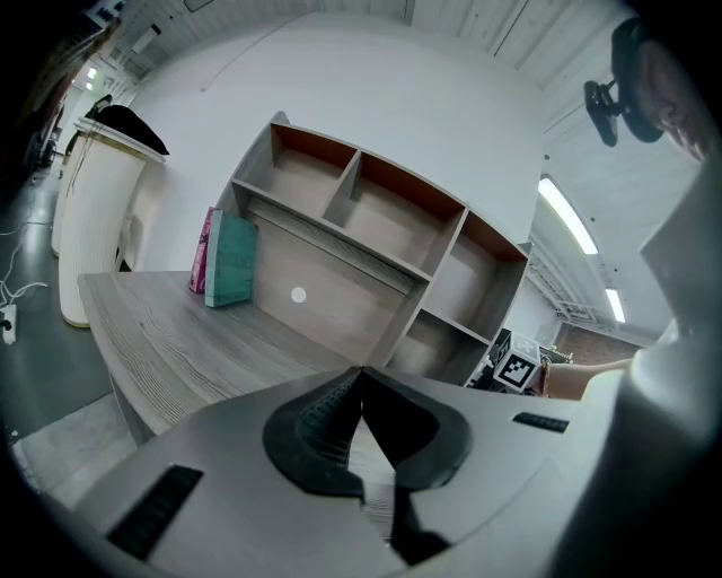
Give me the depth of the spot at pixel column 210, row 229. Answer: ~13.6 in
Is the spot at pixel column 352, row 237 nearer the camera than the spot at pixel column 503, row 375, or is it the reverse? Answer: the spot at pixel column 503, row 375
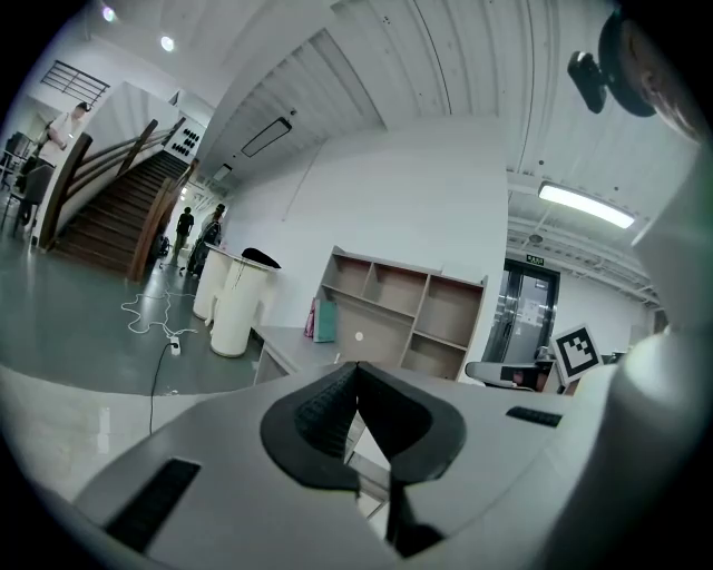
Give me the depth of the spot at pixel column 505, row 342. Answer: ~94.7 in
Is the spot at pixel column 289, row 263 nearer the camera than the spot at pixel column 330, row 264, or is it the reverse? Answer: the spot at pixel column 330, row 264
